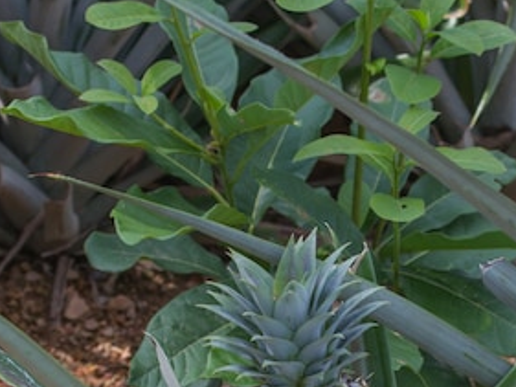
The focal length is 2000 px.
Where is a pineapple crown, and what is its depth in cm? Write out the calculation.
Pixel: (292, 321)
Opposite edges: (219, 373), (355, 265)
Apparent size = √((355 − 219)² + (373 − 265)²) = 174 px
Actual size ≈ 11.4 cm
Depth = focal length × actual size ÷ apparent size = 2000 × 11.4 ÷ 174 = 131.0 cm
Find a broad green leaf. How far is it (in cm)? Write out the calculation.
Pixel: (120, 134)
Opposite edges: (10, 103), (208, 165)
Apparent size = √((208 − 10)² + (165 − 103)²) = 207 px
Actual size ≈ 18.4 cm
Depth = focal length × actual size ÷ apparent size = 2000 × 18.4 ÷ 207 = 177.8 cm
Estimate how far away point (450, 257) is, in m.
1.86
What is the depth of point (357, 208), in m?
1.89
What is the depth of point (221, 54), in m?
1.89
